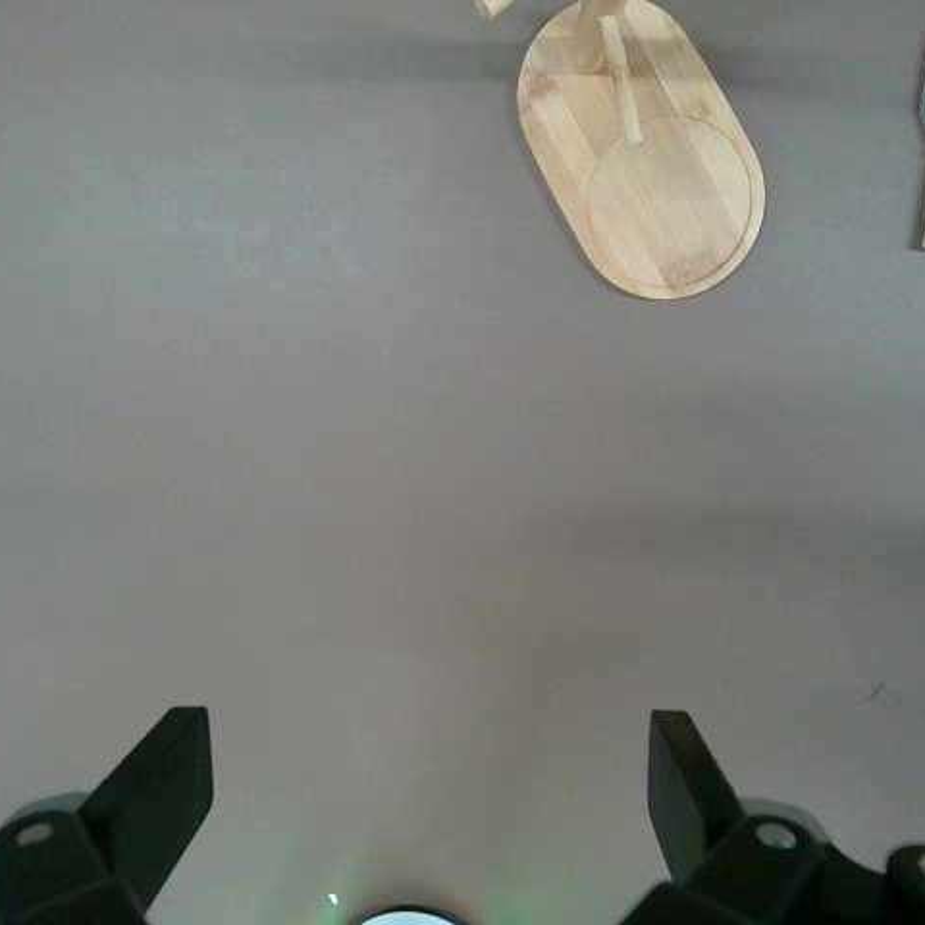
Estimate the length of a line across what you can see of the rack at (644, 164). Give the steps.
Physical size ~ 13.8 cm
Opposite edges: (551, 195), (725, 100)
Apparent size = sqrt((725 - 551)**2 + (195 - 100)**2) = 198 px
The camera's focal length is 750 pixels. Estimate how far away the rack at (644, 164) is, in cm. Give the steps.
Distance from the camera = focal length * physical size / apparent size = 750 * 13.8 / 198 = 52.3 cm
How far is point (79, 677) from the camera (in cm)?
65.1
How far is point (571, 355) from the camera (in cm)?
57.6
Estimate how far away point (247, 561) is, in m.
0.62
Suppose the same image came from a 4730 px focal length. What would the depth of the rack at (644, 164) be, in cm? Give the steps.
Distance from the camera = focal length * physical size / apparent size = 4730 * 13.8 / 198 = 329.7 cm
